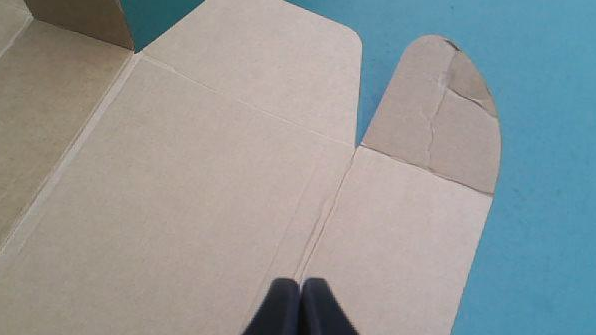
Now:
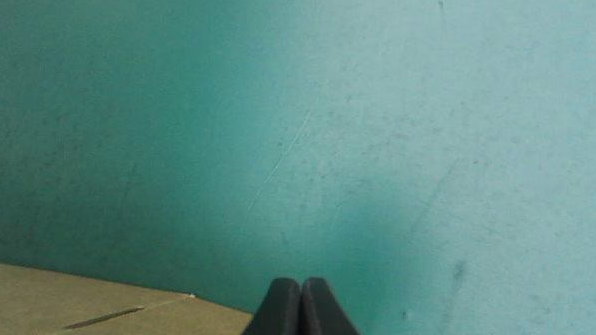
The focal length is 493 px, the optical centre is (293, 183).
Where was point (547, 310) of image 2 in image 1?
[524, 197]
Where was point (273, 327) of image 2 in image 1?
on the gripper
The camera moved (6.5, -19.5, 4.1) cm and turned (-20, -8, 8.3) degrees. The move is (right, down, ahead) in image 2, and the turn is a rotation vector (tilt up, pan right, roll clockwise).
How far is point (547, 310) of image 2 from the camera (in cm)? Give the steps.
Match in image 1: (524, 197)
Lens distortion: small
Corrected for the turn = (524, 197) rotated by (20, 8, -8.3) degrees = (621, -33)
Disparity in y = -33 - 310 = -343 px
Pixels from centre = -33 - 183 = -216 px
Depth = (focal length * move down - pixels from centre * move ahead) / disparity = (493 * (-19.5) - (-216) * 4.1) / (-343) = (-9613.5 - (-885.6)) / (-343) = -8727.9 / (-343) = 25.4 cm
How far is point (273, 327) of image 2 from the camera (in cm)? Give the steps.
Match in image 1: it moves with the camera, so can't triangulate
Depth by eye ~ 9.3 cm
